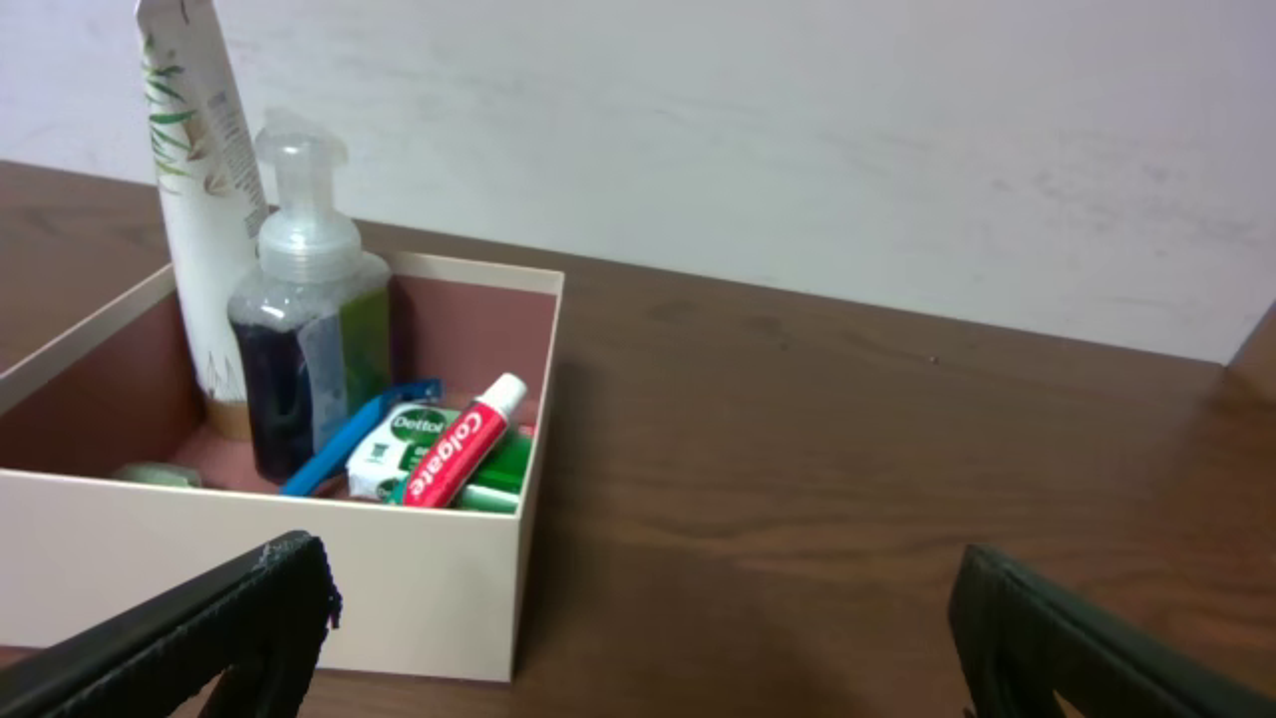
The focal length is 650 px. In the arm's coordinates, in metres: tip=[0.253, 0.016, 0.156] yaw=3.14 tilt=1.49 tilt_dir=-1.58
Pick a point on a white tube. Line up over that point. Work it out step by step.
White tube: pixel (202, 140)
Where the gripper would land: below the picture
Offset right in the picture ≈ -0.174 m
Offset up in the picture ≈ 0.200 m
Picture right, in the arm's axes = (cos(yaw), sin(yaw)) = (cos(3.14), sin(3.14)) = (-1.000, 0.002)
Picture up, in the arm's axes = (-sin(yaw), cos(yaw)) = (-0.002, -1.000)
Move = offset right · picture right + offset up · picture up = -0.174 · (-1.000, 0.002) + 0.200 · (-0.002, -1.000) = (0.174, -0.200) m
Target = tip + move = (0.253, 0.016) + (0.174, -0.200) = (0.427, -0.184) m
Length of the move = √(0.174² + (-0.200)²) = 0.265 m
Lined up before moving (within 0.02 m)? 0.265 ≥ 0.02, so no
